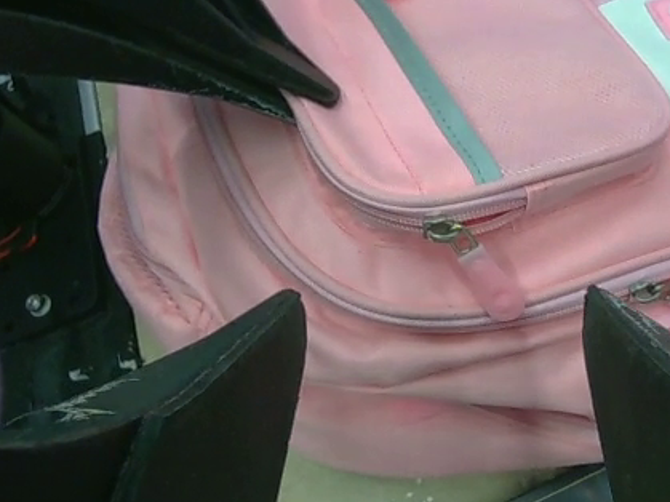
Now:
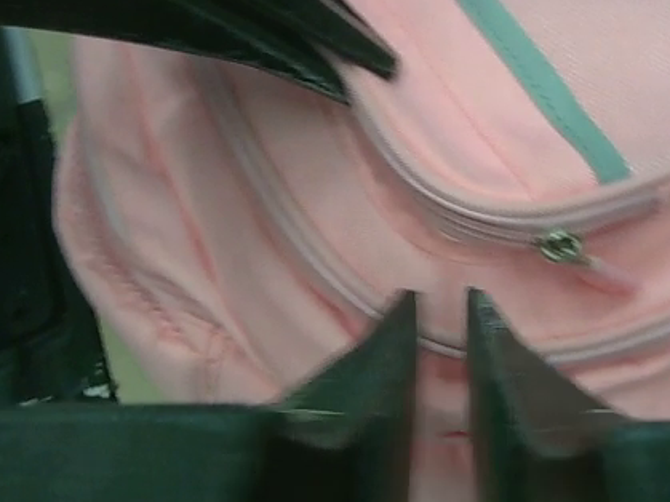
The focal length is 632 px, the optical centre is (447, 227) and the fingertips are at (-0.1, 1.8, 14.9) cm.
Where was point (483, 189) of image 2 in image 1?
[385, 187]
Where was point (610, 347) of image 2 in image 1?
[494, 318]
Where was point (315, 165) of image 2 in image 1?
[277, 171]
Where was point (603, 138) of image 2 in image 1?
[486, 150]
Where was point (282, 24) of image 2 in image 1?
[236, 69]
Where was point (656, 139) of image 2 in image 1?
[530, 152]
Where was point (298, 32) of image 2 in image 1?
[249, 74]
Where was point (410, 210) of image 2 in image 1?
[343, 205]
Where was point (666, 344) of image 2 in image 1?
[545, 319]
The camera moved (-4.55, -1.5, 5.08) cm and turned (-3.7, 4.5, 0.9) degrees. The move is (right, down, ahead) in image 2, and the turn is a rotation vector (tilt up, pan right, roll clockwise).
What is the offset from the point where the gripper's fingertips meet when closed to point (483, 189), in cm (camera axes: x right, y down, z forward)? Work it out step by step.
In image 1: (385, 187)
Lens distortion: small
Without the rotation = (385, 187) rotated by (3.7, -4.5, -0.9) degrees = (333, 147)
Parallax in x = 333 − 483 = -150 px
Pixels from centre = 333 − 447 = -114 px
Depth = (focal length × move right − pixels from centre × move ahead) ÷ parallax = (632 × (-4.55) − (-114) × 5.08) ÷ (-150) = (-2875.6 − (-579.12)) ÷ (-150) = -2296.48 ÷ (-150) = 15.3 cm
Right of the camera = (x − centre x) × depth ÷ focal length = (483 − 447) × 15.3 ÷ 632 = 0.9 cm
Down from the camera = (y − centre y) × depth ÷ focal length = (189 − 227) × 15.3 ÷ 632 = -0.9 cm
Offset = (right, down, depth) − fingertips = (0.9, -0.9, 15.3) − (-0.1, 1.8, 14.9) = (1.0, -2.7, 0.4) cm
Between the fingers? no
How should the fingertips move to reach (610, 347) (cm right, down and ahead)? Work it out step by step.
In image 1: (494, 318)
Lens distortion: small
Without the rotation = (494, 318) rotated by (3.7, -4.5, -0.9) degrees = (445, 276)
Parallax in x = 445 − 610 = -165 px
Pixels from centre = 445 − 447 = -2 px
Depth = (focal length × move right − pixels from centre × move ahead) ÷ parallax = (632 × (-4.55) − (-2) × 5.08) ÷ (-165) = (-2875.6 − (-10.16)) ÷ (-165) = -2865.44 ÷ (-165) = 17.4 cm
Right of the camera = (x − centre x) × depth ÷ focal length = (610 − 447) × 17.4 ÷ 632 = 4.5 cm
Down from the camera = (y − centre y) × depth ÷ focal length = (347 − 227) × 17.4 ÷ 632 = 3.3 cm
Offset = (right, down, depth) − fingertips = (4.5, 3.3, 17.4) − (-0.1, 1.8, 14.9) = (4.6, 1.5, 2.5) cm
Between the fingers? no
